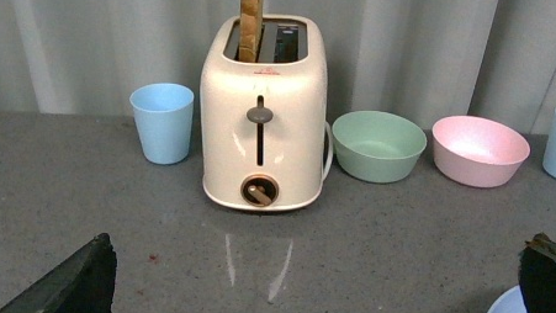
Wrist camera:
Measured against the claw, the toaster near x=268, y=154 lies left.
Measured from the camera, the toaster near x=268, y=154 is 49.0 cm away.
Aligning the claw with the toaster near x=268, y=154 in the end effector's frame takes 1.2 cm left and 18.0 cm down.
